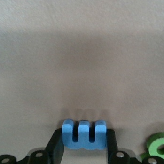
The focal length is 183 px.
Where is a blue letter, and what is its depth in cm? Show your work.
Pixel: (84, 133)
Edges: (62, 134), (106, 135)
Span in pixels = √((106 − 62)² + (135 − 134)²) = 44 px
Real span ≈ 3.5 cm
Depth = focal length × real span ÷ span in pixels = 183 × 3.5 ÷ 44 = 14.6 cm
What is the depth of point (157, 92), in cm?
14.4
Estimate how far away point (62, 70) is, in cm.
14.2
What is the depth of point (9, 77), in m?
0.144
